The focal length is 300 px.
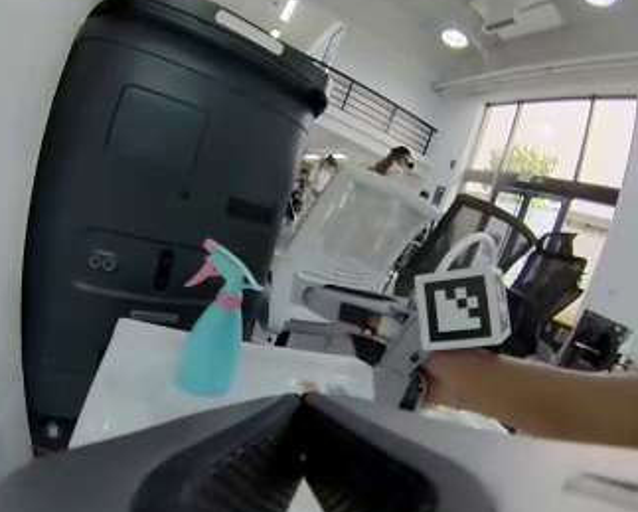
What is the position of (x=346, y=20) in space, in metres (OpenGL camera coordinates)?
(0.622, 4.684, -5.004)

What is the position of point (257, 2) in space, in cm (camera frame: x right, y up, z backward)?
(-106.8, 474.7, -446.4)

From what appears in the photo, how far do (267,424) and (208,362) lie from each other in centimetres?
30.9

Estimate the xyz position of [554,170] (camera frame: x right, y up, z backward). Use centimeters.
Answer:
(404.9, 143.1, -431.7)

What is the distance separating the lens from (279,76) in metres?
0.53

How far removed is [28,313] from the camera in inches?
15.61

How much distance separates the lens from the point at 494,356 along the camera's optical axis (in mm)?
254

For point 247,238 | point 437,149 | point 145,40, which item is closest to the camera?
point 145,40

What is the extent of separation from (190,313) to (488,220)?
39.35 inches

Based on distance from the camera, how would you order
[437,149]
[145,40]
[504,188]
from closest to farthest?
[145,40] < [504,188] < [437,149]

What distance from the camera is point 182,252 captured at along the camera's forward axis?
0.54 meters

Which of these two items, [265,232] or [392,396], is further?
[265,232]

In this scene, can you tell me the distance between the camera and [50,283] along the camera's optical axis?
0.41m

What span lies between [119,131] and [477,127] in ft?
22.67

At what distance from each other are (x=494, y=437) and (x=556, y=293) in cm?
180.7

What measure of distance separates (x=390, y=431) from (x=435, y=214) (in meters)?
0.98

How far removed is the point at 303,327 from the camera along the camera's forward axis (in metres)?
0.88

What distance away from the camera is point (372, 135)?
5960mm

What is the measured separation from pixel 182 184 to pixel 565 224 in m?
5.57

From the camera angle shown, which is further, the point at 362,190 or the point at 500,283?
the point at 362,190

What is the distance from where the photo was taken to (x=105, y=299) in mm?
471

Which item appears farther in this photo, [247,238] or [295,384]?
[247,238]

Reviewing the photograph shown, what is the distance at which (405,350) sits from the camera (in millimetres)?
248
